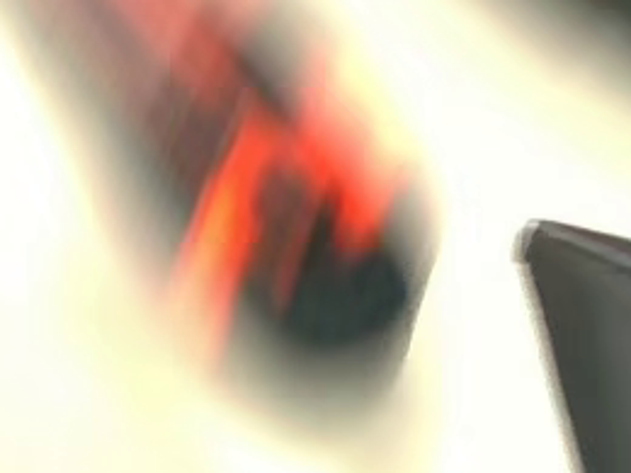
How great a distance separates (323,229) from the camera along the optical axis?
146 millimetres

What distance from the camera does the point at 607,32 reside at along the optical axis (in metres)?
0.190

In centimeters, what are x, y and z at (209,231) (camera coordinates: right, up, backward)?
(-1.6, 0.1, -14.5)

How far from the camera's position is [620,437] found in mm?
88

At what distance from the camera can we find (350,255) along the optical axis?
0.145m

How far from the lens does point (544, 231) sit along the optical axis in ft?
0.346

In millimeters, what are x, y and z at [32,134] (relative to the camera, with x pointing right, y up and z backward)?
(-48, 17, -160)

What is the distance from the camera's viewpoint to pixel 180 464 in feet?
0.462

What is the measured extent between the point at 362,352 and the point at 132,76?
58 mm

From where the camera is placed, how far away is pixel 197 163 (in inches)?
5.84

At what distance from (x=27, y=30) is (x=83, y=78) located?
17 mm

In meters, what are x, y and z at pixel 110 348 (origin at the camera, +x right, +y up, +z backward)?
(-0.032, -0.017, -0.146)

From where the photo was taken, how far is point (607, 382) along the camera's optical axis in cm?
9.1

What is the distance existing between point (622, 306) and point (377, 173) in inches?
2.78

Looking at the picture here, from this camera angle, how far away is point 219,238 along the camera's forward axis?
145 mm

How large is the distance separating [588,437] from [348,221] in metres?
0.060

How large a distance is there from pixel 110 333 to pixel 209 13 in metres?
0.058
